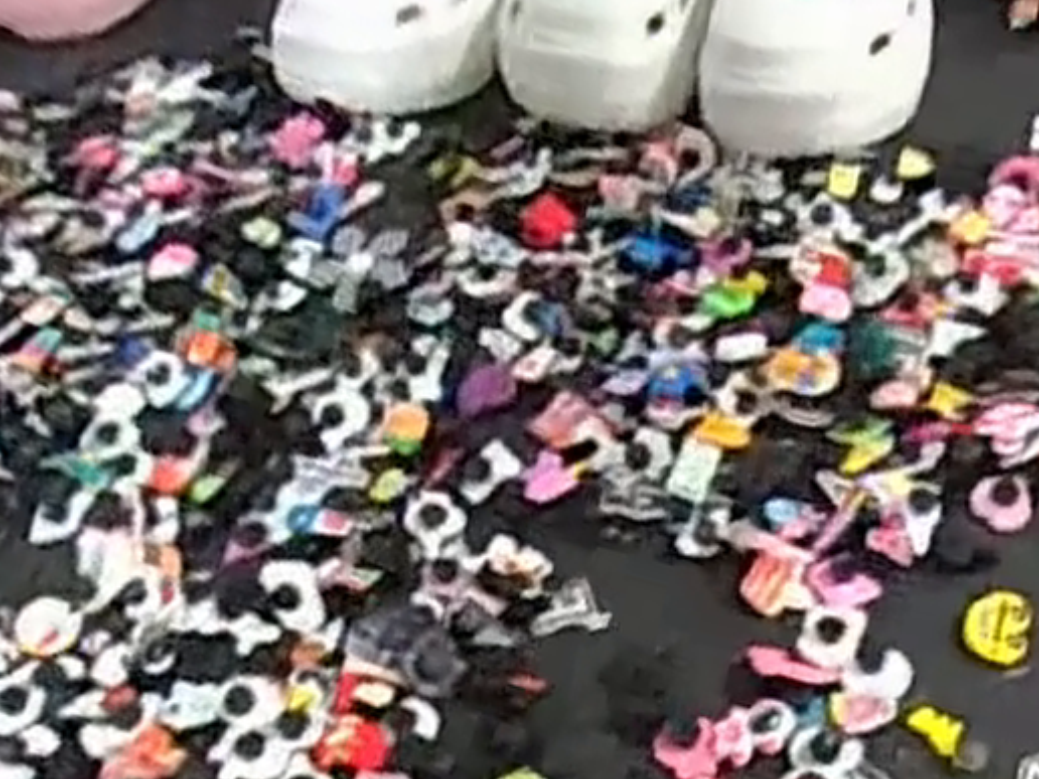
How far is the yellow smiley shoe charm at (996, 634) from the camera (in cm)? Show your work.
Endpoints: (998, 588), (999, 669)
Physical size ≈ 2.9 cm
Size in pixels = √((999 - 998)² + (669 - 588)²) = 81 px
Focal length ≈ 1500 px
Depth = focal length · physical size / size in pixels = 1500 · 2.9 / 81 = 53.7 cm
